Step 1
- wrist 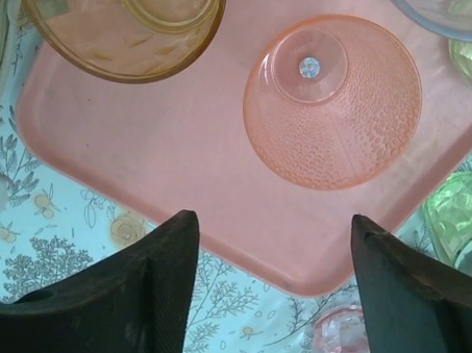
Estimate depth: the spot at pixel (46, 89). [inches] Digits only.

11.0

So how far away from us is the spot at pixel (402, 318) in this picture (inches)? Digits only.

3.4

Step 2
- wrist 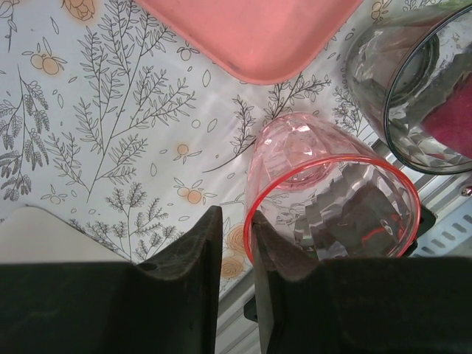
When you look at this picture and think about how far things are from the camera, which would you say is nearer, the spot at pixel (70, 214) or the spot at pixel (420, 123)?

spot at pixel (420, 123)

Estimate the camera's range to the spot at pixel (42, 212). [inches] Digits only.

9.3

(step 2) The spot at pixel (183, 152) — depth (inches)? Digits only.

8.4

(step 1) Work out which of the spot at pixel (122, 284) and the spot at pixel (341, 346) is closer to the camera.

spot at pixel (122, 284)

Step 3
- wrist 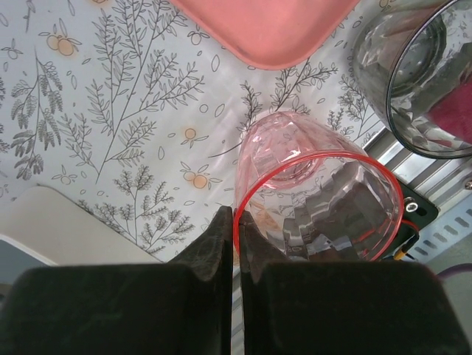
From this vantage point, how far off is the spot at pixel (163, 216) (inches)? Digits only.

10.2

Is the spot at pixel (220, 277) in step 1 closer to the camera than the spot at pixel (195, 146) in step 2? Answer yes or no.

No

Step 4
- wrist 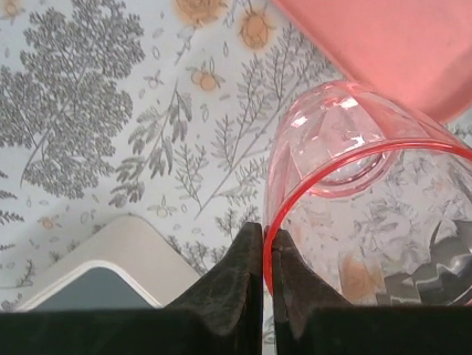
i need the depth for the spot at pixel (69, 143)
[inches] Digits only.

12.5

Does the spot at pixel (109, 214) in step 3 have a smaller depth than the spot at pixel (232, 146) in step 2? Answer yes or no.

No

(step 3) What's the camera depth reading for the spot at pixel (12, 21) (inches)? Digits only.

7.0

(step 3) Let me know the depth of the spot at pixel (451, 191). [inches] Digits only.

9.4

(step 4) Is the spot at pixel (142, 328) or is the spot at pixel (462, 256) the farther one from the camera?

spot at pixel (462, 256)

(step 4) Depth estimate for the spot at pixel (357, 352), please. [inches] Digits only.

1.2

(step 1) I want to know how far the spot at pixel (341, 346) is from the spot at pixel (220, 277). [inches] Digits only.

4.5

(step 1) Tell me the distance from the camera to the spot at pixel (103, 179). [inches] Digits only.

12.0

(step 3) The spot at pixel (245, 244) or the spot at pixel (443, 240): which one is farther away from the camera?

spot at pixel (443, 240)

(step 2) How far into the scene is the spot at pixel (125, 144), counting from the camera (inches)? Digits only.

8.2

